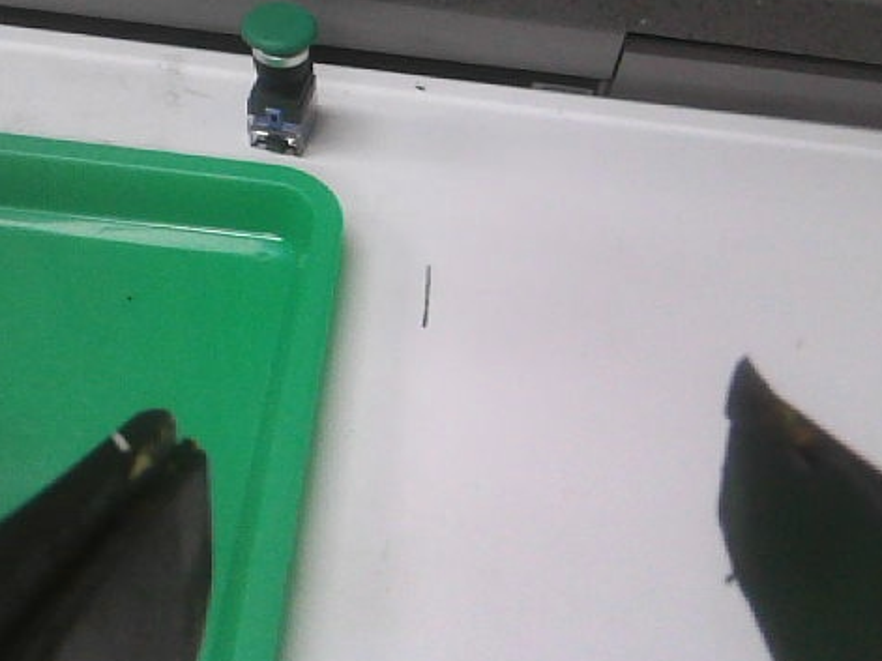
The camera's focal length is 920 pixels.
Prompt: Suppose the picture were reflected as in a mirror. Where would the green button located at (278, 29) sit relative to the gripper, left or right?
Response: Right.

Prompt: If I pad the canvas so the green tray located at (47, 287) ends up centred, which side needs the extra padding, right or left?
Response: Left.

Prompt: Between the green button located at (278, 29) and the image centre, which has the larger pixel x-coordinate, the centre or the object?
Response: The centre.

